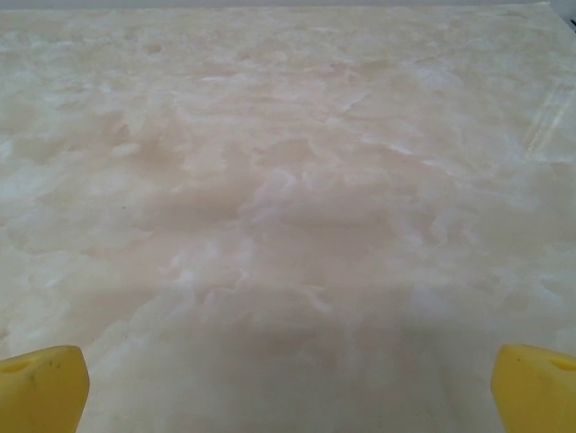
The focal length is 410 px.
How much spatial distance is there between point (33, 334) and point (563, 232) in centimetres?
26.6

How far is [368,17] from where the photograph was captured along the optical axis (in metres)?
0.384

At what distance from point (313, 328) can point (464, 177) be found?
0.133 meters

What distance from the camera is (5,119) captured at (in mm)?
287

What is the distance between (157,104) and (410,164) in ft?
0.596

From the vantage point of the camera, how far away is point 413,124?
0.277 meters

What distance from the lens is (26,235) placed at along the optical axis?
219 millimetres

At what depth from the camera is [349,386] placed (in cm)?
16.7

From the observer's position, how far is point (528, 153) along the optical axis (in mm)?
257

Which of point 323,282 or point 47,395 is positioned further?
point 323,282

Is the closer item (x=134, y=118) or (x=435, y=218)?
(x=435, y=218)

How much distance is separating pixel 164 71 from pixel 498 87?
0.847 ft

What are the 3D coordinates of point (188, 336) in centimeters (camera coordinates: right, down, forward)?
(-4.4, 5.3, 18.2)

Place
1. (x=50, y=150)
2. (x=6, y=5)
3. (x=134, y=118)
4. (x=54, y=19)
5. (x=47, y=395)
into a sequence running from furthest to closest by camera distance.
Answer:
(x=6, y=5) > (x=54, y=19) > (x=134, y=118) > (x=50, y=150) > (x=47, y=395)

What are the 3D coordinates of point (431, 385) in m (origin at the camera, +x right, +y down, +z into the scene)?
(0.058, 0.068, 0.167)

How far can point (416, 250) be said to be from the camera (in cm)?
21.0

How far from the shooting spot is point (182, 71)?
32.5 cm

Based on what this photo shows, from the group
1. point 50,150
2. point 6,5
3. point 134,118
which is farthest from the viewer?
point 6,5

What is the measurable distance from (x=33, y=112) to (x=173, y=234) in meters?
0.166

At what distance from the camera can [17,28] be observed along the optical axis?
0.379 meters

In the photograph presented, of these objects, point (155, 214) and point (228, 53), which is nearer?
point (155, 214)

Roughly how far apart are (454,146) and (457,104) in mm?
49

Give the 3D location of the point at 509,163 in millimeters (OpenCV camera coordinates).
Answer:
(136, -33, 251)
